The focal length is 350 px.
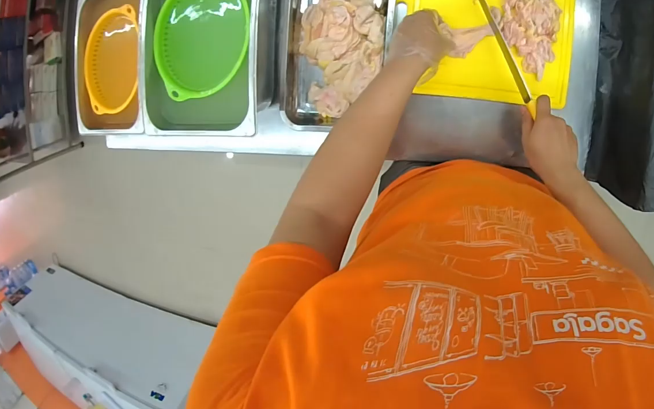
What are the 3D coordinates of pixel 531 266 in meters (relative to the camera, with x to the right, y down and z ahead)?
(0.166, 0.055, 0.256)

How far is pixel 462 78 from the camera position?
1.819 ft

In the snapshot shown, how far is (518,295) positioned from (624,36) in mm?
568

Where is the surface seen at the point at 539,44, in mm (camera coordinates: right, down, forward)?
(354, -277, 482)

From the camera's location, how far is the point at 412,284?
247 mm

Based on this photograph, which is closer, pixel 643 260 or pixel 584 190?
pixel 643 260

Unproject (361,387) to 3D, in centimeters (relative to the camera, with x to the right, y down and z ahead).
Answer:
(1.5, 11.2, 19.6)

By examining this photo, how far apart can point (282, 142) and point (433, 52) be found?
1.173 feet

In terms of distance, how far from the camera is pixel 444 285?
245mm

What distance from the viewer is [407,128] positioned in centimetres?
65.1

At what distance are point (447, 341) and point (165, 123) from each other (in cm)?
65.4

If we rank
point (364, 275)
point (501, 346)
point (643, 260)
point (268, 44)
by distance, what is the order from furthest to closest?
point (268, 44)
point (643, 260)
point (364, 275)
point (501, 346)

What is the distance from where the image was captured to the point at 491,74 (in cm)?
53.2

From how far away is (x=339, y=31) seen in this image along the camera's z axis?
55.8cm

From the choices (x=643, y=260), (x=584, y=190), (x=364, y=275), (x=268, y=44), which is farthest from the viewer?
(x=268, y=44)

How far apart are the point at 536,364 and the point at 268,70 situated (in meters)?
0.628

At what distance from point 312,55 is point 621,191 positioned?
0.621 metres

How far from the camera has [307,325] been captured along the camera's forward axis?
241mm

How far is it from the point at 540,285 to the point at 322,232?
0.253 m

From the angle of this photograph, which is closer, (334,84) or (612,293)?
(612,293)

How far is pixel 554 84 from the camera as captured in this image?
0.512 meters

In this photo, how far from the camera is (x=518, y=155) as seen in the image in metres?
0.598

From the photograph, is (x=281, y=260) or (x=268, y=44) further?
(x=268, y=44)
